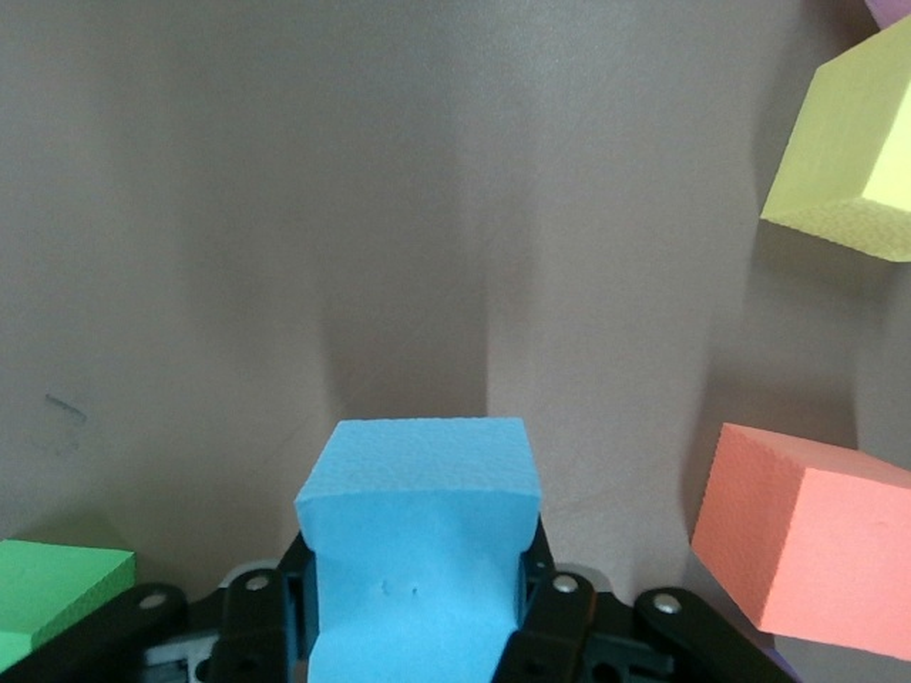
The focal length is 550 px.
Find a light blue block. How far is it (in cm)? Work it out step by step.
Pixel: (419, 508)
Opposite edges: (313, 550), (524, 550)
Apparent size = 524 − 313 = 211 px
Physical size ≈ 5.0 cm
Depth = focal length × physical size ÷ apparent size = 550 × 5.0 ÷ 211 = 13.0 cm
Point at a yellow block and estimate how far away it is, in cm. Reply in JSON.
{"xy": [843, 181], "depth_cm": 18.2}
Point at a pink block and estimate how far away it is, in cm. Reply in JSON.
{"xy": [802, 534], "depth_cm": 18.3}
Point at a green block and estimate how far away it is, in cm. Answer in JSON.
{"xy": [54, 584], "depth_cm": 22.2}
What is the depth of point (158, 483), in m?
0.25
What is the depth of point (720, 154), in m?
0.23
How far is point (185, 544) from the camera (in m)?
0.25
